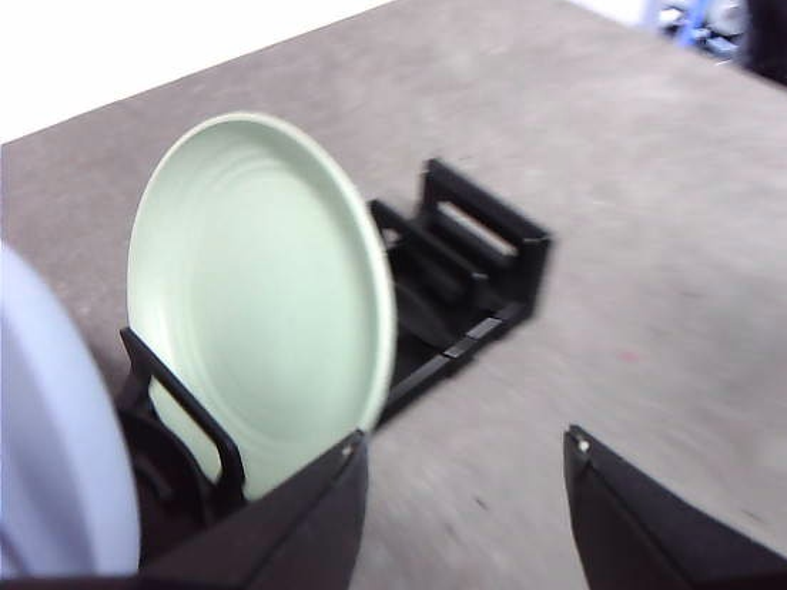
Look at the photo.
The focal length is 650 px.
gap fingertips the blue plate at pixel (50, 432) ... 15.5 centimetres
